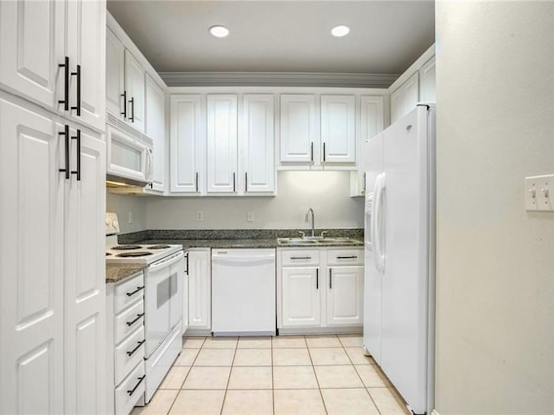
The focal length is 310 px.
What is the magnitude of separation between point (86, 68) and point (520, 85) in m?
1.62

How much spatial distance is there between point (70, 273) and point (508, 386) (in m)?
1.66

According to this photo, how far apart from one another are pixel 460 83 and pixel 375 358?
1919 millimetres

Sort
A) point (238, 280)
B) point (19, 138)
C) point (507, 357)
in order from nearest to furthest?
point (19, 138) → point (507, 357) → point (238, 280)

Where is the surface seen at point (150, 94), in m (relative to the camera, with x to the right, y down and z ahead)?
(-1.12, -1.00, 2.71)

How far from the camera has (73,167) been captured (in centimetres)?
112

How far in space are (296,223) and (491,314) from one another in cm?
242

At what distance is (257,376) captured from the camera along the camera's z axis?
2.24m

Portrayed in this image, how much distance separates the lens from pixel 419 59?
101 inches

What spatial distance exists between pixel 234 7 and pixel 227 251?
79.6 inches

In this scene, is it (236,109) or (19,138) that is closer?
(19,138)

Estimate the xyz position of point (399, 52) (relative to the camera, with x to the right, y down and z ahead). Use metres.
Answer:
(1.18, -1.50, 2.96)

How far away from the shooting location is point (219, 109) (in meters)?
3.15

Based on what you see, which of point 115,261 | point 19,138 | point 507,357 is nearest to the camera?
point 19,138

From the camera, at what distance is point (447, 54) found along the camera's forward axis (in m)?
1.52

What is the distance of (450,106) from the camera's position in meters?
1.50

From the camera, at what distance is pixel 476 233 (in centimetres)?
130

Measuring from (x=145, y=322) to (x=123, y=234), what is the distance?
1241mm

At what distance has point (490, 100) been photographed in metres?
1.23

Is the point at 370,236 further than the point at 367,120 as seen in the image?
No

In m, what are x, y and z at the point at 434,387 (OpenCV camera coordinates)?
(0.85, 0.97, 1.66)

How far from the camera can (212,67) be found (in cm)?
325

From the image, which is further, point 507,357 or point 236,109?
point 236,109
